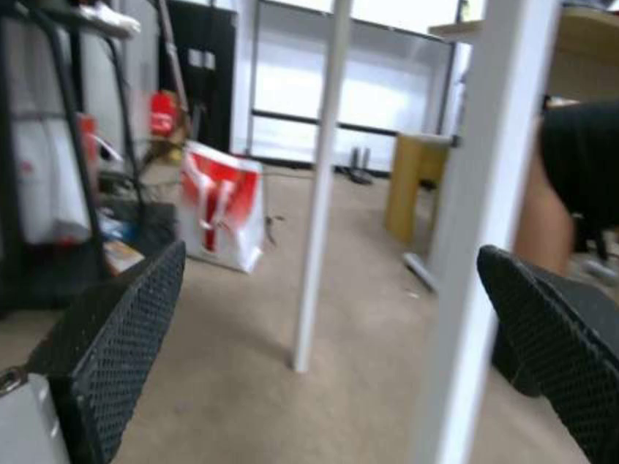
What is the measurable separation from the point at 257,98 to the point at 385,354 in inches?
88.23

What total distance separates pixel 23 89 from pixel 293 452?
3.639ft

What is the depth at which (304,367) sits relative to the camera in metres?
0.917

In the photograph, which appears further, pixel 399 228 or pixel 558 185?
pixel 399 228

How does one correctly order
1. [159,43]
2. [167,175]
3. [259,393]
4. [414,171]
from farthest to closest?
[159,43], [167,175], [414,171], [259,393]

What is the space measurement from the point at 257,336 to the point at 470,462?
0.576m

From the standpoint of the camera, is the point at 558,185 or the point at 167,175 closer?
the point at 558,185

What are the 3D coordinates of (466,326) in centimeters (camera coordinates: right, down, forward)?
(12.2, 5.6, 28.0)

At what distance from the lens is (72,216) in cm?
100.8

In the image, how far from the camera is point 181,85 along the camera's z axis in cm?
258.6

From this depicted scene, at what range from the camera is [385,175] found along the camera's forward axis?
3.294m

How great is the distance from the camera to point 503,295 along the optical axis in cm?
11.0

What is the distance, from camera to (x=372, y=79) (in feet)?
10.053

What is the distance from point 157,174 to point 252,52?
106.0cm

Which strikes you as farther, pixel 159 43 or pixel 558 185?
pixel 159 43

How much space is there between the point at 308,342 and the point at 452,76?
8.345 ft

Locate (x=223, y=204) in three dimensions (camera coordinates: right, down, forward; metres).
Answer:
(-0.308, -0.073, 1.266)

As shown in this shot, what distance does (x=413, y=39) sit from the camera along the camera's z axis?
3.035 metres

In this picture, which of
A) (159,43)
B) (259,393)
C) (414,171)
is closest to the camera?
(259,393)

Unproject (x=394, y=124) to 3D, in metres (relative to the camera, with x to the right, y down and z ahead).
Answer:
(0.758, -0.719, 3.217)

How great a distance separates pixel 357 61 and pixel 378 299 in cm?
209.4

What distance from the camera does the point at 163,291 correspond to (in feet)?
0.330

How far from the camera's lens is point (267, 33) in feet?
9.093
